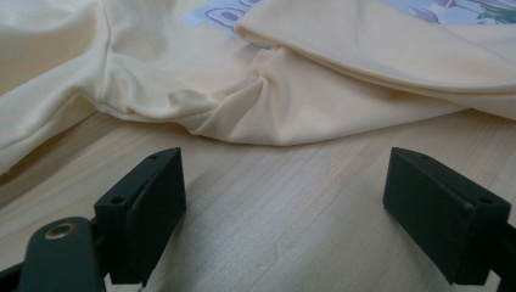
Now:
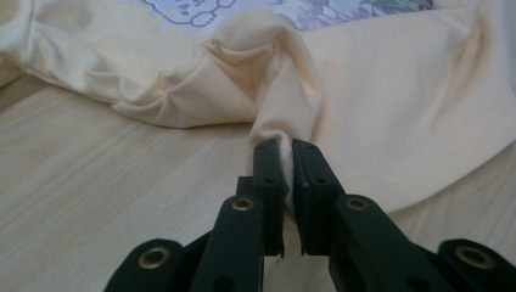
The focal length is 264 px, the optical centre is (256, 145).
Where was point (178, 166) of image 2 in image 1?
[296, 241]
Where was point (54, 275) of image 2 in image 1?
out of view
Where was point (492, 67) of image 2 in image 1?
out of view
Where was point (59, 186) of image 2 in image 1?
hidden
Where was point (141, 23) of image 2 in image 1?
[221, 48]
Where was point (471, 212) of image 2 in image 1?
out of view
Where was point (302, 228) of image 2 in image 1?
on the gripper
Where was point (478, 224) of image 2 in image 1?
out of view
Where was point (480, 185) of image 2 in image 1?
out of view
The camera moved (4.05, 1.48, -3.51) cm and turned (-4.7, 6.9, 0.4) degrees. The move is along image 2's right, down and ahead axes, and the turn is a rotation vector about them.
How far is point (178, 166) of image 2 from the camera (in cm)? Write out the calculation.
In image 1: (296, 241)
Lens distortion: small
Corrected for the turn = (296, 241) rotated by (4.7, -6.9, -0.4) degrees = (264, 216)
Disparity in x = 264 - 178 = 86 px
Pixels from centre = 264 - 256 = 8 px
Depth = (focal length * move right - pixels from centre * move ahead) / disparity = (264 * 4.05 - 8 * (-3.51)) / 86 = (1069.2 - (-28.08)) / 86 = 1097.28 / 86 = 12.8 cm
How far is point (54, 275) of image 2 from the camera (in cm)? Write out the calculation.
In image 1: out of view, so can't triangulate
Depth by eye ~ 9.9 cm
